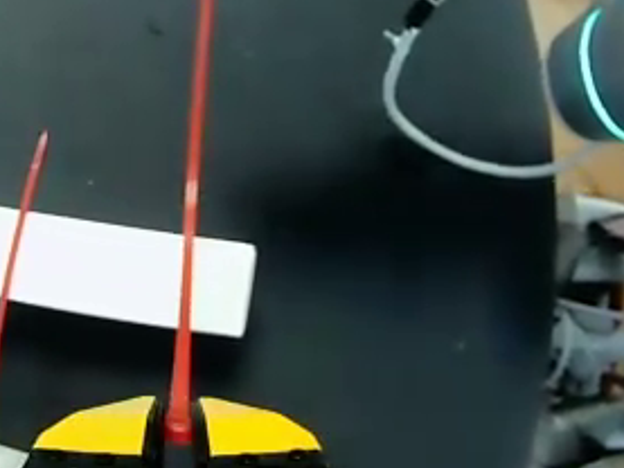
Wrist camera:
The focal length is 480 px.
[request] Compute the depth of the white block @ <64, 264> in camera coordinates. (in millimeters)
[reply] 278
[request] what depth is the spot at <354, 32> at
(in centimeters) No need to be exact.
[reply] 48
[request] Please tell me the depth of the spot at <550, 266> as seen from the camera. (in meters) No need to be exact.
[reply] 0.53
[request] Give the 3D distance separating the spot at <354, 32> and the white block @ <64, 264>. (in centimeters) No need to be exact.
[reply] 38
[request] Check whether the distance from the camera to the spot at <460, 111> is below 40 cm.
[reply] no
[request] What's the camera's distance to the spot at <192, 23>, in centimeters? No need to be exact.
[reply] 43
